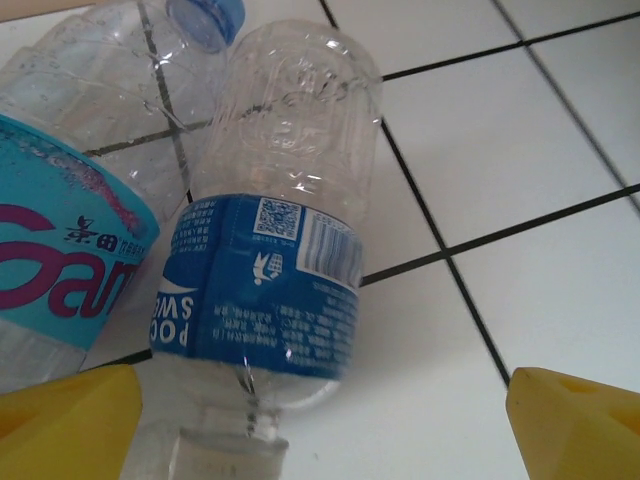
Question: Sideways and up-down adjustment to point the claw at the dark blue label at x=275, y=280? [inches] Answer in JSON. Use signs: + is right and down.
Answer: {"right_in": -0.5, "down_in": -0.7}

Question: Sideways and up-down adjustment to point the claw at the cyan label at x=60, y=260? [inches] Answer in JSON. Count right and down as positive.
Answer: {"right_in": -2.8, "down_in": -0.8}

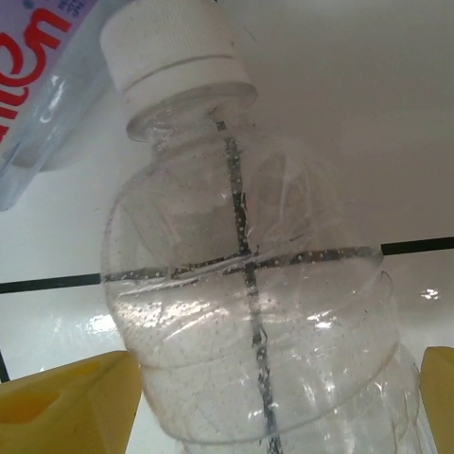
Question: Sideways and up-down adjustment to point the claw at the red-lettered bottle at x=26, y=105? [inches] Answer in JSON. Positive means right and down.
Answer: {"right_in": -2.3, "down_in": -2.4}

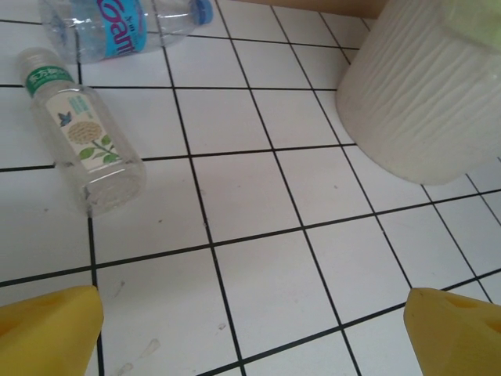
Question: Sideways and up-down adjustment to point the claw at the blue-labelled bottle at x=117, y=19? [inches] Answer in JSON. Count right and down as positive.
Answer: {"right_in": -5.4, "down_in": -3.5}

